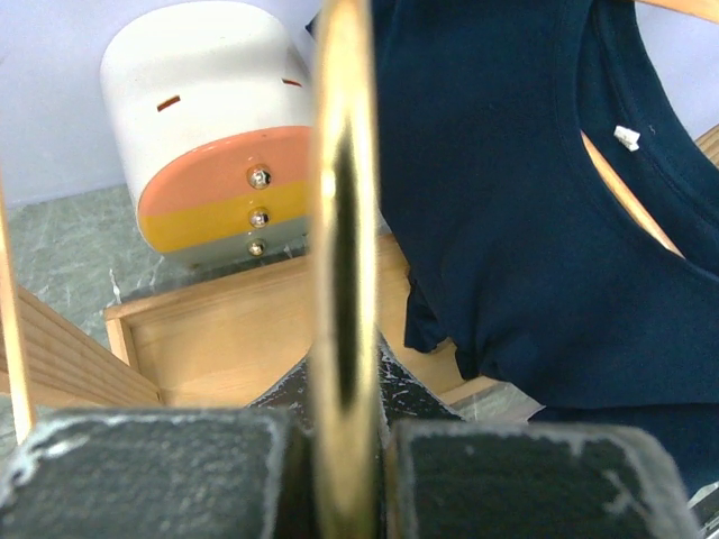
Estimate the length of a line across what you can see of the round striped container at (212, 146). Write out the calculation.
Actual size ≈ 18.6 cm
Edges: (119, 153), (309, 108)
Apparent size = √((309 − 119)² + (153 − 108)²) = 195 px
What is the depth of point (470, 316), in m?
0.498
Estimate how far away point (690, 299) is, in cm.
28.3
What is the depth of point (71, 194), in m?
0.576
